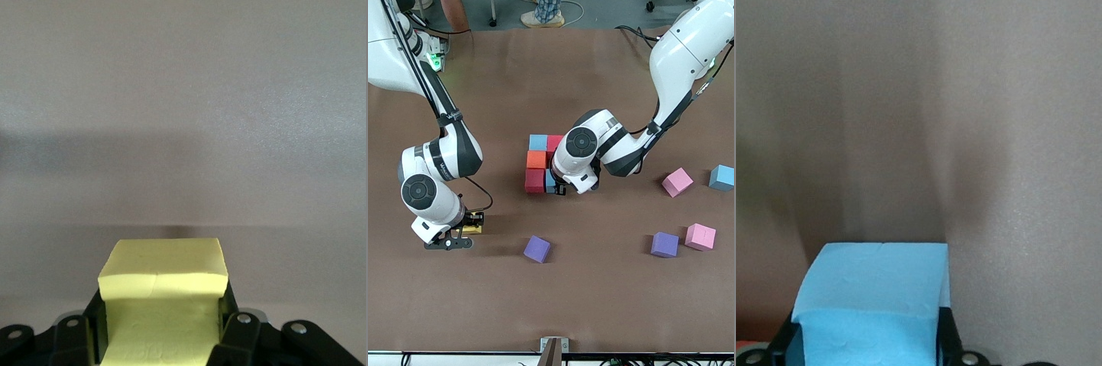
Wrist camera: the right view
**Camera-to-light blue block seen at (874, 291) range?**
137 mm

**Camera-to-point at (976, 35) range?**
157 mm

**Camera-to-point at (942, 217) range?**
179 mm

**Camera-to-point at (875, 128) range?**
170 mm

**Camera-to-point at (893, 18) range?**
158 mm

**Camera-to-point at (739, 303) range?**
202 mm

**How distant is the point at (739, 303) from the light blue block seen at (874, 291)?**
110 mm

